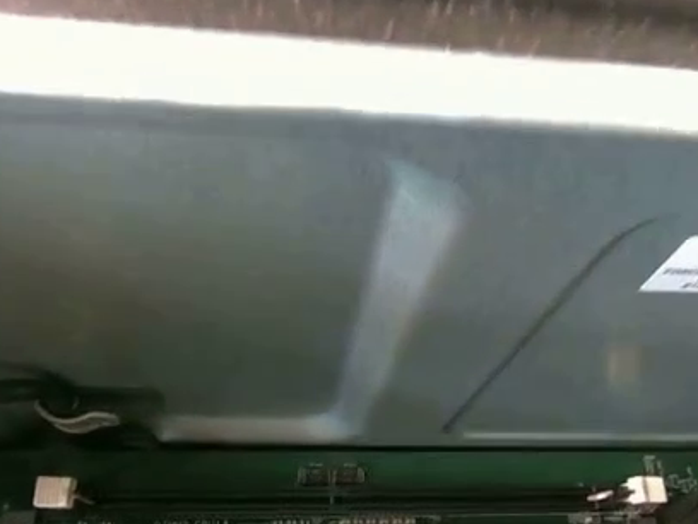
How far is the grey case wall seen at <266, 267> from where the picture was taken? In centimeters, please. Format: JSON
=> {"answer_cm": 9.9}
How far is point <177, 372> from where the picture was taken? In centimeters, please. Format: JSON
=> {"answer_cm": 14.1}
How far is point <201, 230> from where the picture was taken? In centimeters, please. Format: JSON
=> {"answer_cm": 9.0}
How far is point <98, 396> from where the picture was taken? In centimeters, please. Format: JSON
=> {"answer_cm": 15.5}
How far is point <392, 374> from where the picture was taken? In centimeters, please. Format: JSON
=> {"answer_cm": 13.4}
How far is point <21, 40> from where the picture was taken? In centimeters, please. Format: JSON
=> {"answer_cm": 4.4}
